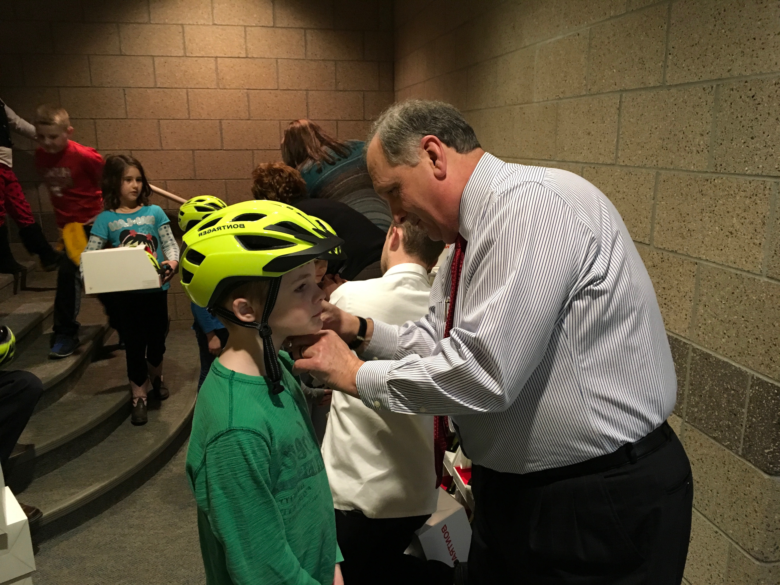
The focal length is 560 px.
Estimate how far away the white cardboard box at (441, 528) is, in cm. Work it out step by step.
Edge pixels: (442, 488), (443, 562)
Actual span: about 28.6 cm
Apparent span = sqrt((443 - 442)^2 + (562 - 488)^2) = 74 px
Depth = focal length * actual span / apparent span = 560 * 28.6 / 74 = 216.4 cm
